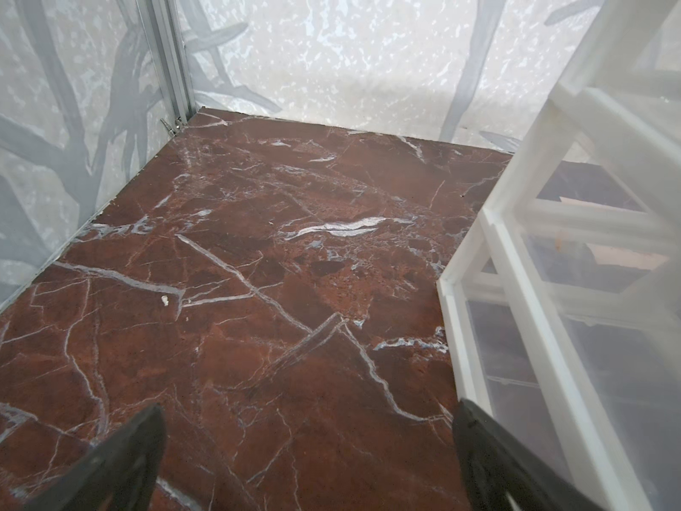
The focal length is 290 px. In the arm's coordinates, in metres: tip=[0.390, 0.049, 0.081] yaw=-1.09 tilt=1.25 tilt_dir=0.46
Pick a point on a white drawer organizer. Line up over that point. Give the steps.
White drawer organizer: at (572, 375)
Spot straight below the gripper: (300, 465)
Offset right in the picture ≈ 0.102 m
Offset up in the picture ≈ 0.014 m
Picture right, in the arm's axes = (cos(yaw), sin(yaw)) = (cos(-1.09), sin(-1.09)) = (0.462, -0.887)
Picture up, in the arm's axes = (-sin(yaw), cos(yaw)) = (0.887, 0.462)
Move = offset right × picture right + offset up × picture up = 0.102 × (0.462, -0.887) + 0.014 × (0.887, 0.462) = (0.060, -0.084) m
Goal = tip + move = (0.390, 0.049) + (0.060, -0.084) = (0.450, -0.035) m
Length of the move = √(0.060² + (-0.084)²) = 0.103 m
Lined up before moving (within 0.02 m)? 0.103 ≥ 0.02, so no
